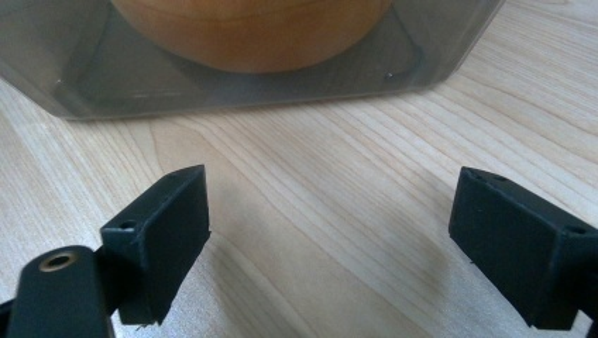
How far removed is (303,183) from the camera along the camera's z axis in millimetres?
120

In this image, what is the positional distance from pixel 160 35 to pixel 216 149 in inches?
1.90

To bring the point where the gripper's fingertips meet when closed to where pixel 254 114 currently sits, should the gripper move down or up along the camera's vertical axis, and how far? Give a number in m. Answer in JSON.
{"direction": "up", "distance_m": 0.031}

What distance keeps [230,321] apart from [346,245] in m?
0.045

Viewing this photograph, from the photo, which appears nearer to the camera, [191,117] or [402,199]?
[402,199]

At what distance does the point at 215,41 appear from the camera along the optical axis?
0.099 meters

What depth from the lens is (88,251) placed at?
61mm

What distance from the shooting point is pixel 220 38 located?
99mm

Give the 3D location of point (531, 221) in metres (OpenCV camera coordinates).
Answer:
(0.049, 0.011, 0.064)

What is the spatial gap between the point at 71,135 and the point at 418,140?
151 mm

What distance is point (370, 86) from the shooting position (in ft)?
0.439

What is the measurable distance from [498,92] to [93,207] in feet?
0.598

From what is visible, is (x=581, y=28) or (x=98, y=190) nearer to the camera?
(x=98, y=190)

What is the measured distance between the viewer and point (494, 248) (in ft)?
0.245

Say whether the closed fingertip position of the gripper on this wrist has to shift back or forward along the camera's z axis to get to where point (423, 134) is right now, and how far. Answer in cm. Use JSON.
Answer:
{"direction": "forward", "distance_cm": 1.9}

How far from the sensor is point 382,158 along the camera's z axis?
4.94 inches

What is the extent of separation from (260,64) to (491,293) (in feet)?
0.362

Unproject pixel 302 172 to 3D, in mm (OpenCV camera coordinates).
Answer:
(2, 2, 123)

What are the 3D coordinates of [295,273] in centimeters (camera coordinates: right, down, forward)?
(-0.1, 3.5, 10.2)

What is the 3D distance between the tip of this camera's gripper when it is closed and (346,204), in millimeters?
12

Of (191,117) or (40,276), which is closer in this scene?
(40,276)

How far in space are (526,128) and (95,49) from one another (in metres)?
0.170

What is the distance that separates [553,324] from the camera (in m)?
0.063

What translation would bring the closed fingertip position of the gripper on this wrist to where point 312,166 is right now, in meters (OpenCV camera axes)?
(-0.003, -0.007, 0.012)

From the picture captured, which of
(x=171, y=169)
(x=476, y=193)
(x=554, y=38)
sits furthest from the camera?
(x=554, y=38)

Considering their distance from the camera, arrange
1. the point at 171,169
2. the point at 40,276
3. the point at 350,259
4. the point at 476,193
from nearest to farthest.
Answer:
1. the point at 40,276
2. the point at 476,193
3. the point at 350,259
4. the point at 171,169

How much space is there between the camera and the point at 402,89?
140 millimetres
